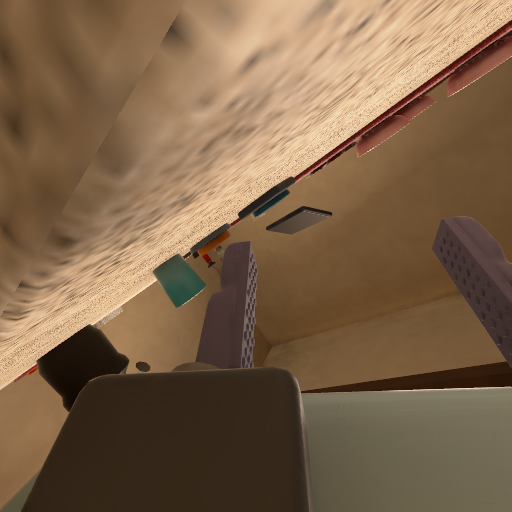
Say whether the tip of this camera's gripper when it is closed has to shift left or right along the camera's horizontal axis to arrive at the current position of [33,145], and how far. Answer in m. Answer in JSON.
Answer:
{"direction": "left", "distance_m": 0.048}

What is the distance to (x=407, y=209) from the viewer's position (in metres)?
4.413

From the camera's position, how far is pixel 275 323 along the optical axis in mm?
6707

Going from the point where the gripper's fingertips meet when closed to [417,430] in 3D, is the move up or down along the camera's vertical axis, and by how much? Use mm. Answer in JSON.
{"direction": "down", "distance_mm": 30}

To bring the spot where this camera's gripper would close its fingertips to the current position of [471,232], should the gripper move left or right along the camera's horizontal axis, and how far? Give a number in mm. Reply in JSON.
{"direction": "right", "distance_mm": 74}

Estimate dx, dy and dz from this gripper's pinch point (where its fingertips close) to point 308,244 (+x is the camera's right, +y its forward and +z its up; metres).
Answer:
(1.040, 5.304, 0.227)

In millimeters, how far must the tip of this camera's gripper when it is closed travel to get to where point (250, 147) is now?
43

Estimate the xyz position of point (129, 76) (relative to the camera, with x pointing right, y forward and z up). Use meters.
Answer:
(-0.020, 0.044, 0.029)

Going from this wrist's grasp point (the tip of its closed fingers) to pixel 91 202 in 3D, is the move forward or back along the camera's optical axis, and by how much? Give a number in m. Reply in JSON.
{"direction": "back", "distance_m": 0.052}

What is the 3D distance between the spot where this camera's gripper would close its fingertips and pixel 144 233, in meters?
0.054

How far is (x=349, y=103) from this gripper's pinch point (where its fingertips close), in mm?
121

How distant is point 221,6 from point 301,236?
5.463m

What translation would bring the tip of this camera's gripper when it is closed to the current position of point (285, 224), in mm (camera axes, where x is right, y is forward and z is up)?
(66, 496, 70)

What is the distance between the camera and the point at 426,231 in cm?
443.2

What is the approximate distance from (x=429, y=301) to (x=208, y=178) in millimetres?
5771

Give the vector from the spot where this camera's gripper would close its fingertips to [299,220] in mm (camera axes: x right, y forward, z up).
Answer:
(94, 470, 76)

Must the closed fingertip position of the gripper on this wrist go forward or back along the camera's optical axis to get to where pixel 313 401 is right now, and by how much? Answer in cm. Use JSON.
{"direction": "back", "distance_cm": 6.7}

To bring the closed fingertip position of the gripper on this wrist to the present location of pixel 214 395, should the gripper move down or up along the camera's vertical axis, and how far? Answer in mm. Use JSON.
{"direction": "down", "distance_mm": 18}

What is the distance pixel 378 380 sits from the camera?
3.694 metres

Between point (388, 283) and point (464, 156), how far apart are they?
231.7 centimetres
